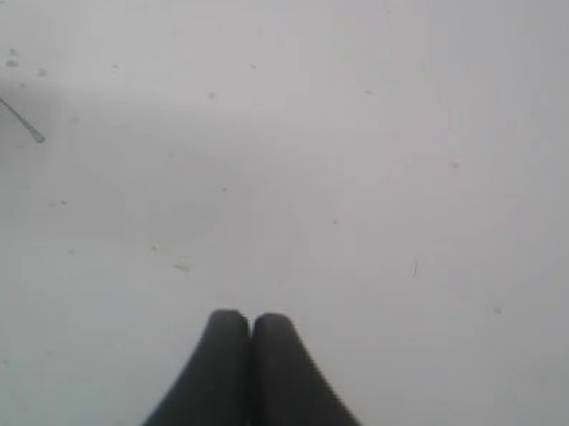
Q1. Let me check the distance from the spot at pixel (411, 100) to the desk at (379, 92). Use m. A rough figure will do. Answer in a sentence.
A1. The segment joining the spot at pixel (411, 100) and the desk at (379, 92) has a length of 0.02m.

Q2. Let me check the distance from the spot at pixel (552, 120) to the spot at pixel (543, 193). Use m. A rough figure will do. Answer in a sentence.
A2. The segment joining the spot at pixel (552, 120) and the spot at pixel (543, 193) has a length of 0.05m.

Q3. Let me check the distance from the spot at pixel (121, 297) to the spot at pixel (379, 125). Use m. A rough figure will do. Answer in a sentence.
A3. The segment joining the spot at pixel (121, 297) and the spot at pixel (379, 125) has a length of 0.17m.

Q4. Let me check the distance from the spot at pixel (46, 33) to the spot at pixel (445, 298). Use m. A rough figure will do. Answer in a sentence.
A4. The segment joining the spot at pixel (46, 33) and the spot at pixel (445, 298) has a length of 0.26m.

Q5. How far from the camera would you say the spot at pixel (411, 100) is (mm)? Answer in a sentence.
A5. The spot at pixel (411, 100) has a depth from the camera of 416mm.

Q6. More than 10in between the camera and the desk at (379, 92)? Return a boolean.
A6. True

